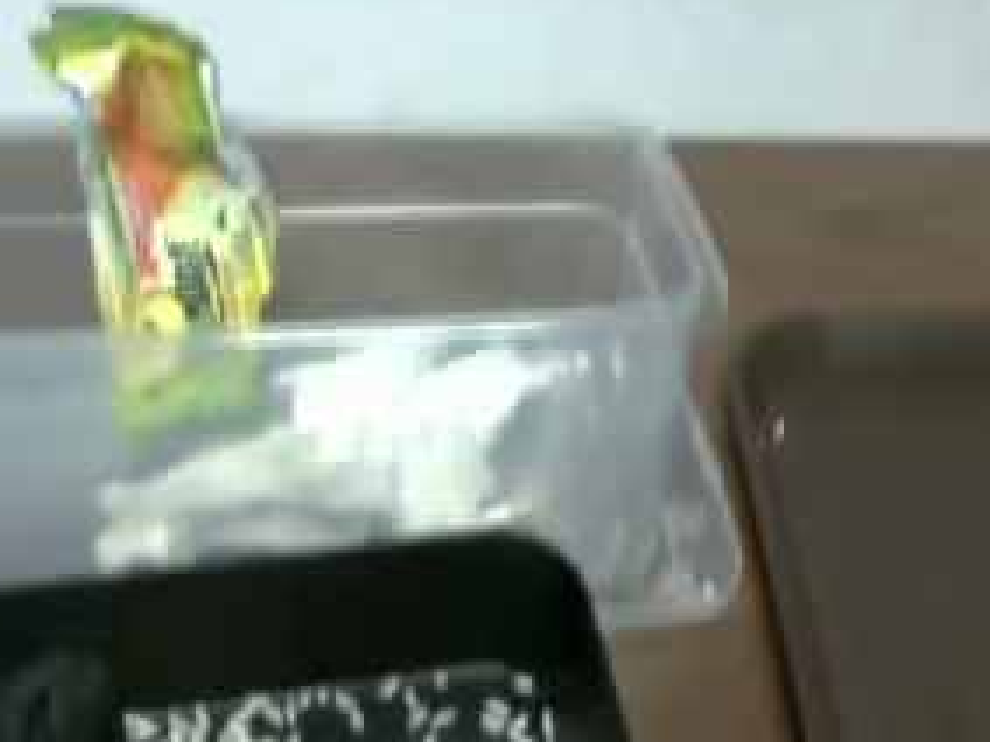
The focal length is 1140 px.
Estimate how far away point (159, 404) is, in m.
0.263
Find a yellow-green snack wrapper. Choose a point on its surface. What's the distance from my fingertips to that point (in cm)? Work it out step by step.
Where the fingertips would meet: pixel (613, 710), depth ≈ 9.5 cm
Yellow-green snack wrapper: pixel (176, 187), depth ≈ 35.8 cm
Forward = object depth − fingertip depth = 35.8 − 9.5 = 26.3 cm
Right of the fingertips ≈ -14.1 cm
Down from the fingertips ≈ -7.2 cm
Distance = √(forward² + right² + down²) = √(26.3² + (-14.1)² + (-7.2)²) = 30.7 cm
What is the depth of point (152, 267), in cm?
36.1
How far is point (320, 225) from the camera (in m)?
0.382
